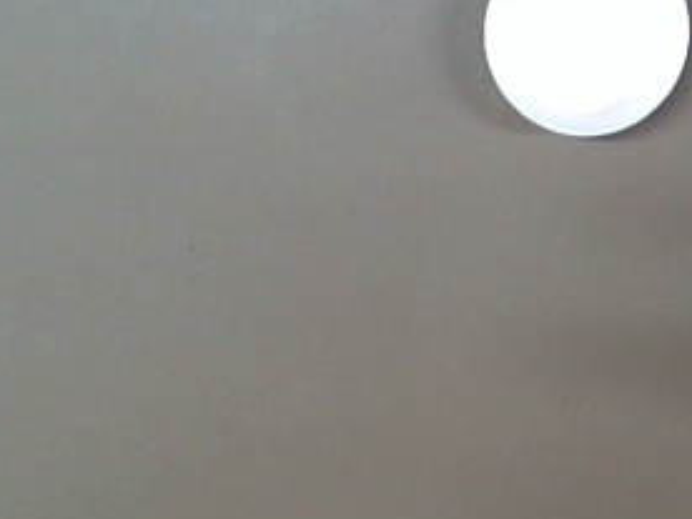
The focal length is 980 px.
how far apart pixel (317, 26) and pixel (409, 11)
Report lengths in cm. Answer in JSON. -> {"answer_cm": 6.0}
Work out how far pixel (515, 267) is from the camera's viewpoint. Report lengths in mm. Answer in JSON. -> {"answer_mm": 631}
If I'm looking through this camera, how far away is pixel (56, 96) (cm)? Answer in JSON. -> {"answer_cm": 66.9}
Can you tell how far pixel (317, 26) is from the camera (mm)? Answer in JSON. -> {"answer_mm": 627}
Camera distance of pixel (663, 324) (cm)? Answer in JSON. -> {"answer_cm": 61.7}
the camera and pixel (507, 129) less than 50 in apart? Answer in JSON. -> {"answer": true}
